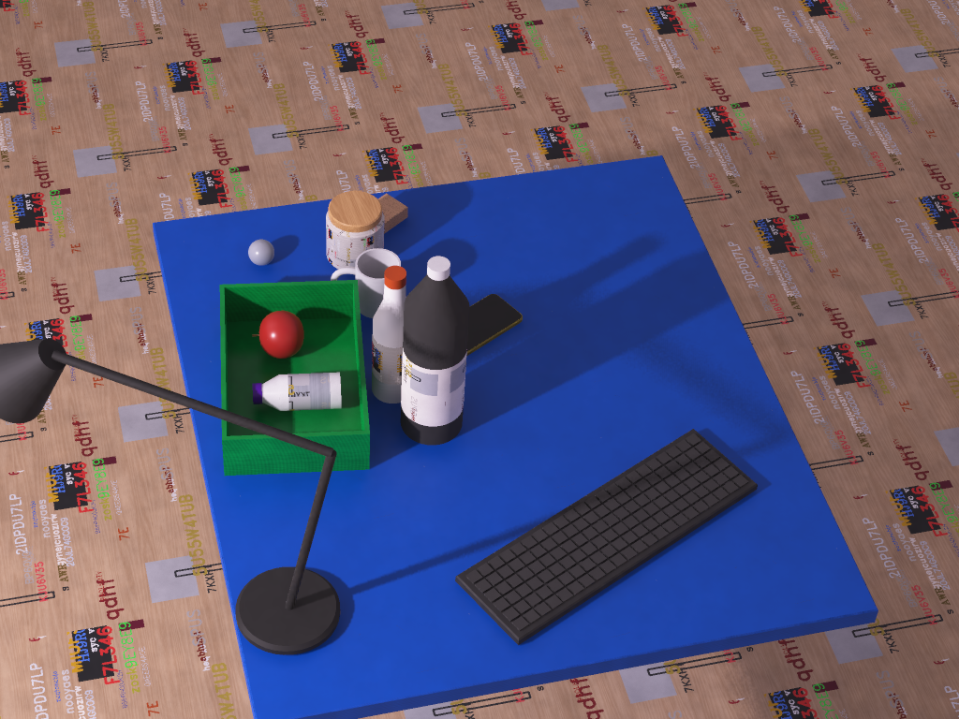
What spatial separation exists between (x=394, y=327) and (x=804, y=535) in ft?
2.07

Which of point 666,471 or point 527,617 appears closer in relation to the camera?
point 527,617

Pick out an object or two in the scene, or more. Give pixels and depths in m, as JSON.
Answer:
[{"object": "bottle", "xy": [434, 357], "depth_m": 2.678}]

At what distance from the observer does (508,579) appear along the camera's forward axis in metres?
2.63

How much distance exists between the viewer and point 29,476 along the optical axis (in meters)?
3.69

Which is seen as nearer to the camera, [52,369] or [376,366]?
[52,369]

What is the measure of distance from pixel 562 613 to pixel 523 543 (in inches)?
4.72

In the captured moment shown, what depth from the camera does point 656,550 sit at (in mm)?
2684

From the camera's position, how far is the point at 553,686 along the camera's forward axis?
343.1cm

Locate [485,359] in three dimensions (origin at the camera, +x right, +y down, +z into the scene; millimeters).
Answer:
(9, -1, 2929)

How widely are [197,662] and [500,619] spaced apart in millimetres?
999

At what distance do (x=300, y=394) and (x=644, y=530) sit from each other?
518 millimetres

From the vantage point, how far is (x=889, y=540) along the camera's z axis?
368.9cm

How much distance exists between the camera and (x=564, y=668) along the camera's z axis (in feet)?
8.40

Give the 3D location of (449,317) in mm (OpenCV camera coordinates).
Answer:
(-39, -55, 2639)

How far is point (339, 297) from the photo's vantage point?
2935 mm

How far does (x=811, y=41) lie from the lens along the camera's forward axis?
4.72 metres

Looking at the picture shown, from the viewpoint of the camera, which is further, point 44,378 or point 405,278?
point 405,278
